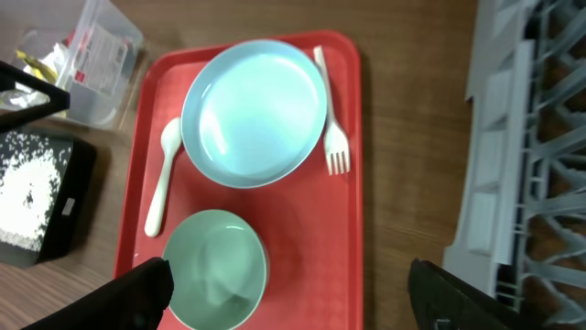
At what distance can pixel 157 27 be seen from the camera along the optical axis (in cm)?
45.4

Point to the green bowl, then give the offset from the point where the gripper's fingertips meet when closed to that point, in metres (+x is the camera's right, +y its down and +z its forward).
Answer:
(215, 269), offset (-0.086, 0.088, 0.249)

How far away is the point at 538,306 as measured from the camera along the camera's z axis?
0.26 metres

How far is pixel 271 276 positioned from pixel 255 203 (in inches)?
3.25

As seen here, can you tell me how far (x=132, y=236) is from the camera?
380mm

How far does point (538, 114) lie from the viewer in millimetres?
280

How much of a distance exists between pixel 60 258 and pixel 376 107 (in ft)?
1.54

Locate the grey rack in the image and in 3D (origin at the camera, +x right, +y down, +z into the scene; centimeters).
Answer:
(531, 165), at (22.1, 0.1, 26.9)

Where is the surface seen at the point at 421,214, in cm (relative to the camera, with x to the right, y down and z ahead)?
(13.4, 5.2, 30.1)

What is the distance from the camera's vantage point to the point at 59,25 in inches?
20.14

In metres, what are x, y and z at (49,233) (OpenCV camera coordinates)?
(-0.311, 0.089, 0.380)

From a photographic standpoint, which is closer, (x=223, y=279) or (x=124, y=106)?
(x=223, y=279)

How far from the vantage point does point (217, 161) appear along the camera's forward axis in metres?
0.37

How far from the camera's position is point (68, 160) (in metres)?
0.39

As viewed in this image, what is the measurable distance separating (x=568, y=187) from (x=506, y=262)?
0.14m

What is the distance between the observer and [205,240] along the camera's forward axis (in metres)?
0.35

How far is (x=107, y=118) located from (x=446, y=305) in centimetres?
48.1

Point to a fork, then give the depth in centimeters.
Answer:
(331, 137), 33.2 centimeters

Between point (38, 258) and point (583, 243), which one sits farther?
point (38, 258)
